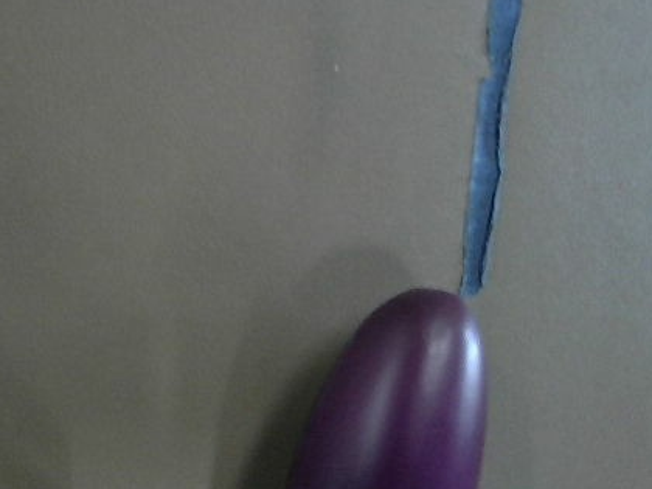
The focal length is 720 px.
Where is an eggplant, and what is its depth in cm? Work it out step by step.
Position in the image: (384, 480)
Endpoints: (303, 439), (479, 469)
Apparent size = sqrt((479 - 303)**2 + (469 - 439)**2) = 179 px
Actual size ~ 3.9 cm
Depth = focal length * actual size / apparent size = 720 * 3.9 / 179 = 15.7 cm
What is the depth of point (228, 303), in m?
0.175
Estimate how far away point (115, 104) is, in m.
0.169
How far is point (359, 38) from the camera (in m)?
0.184
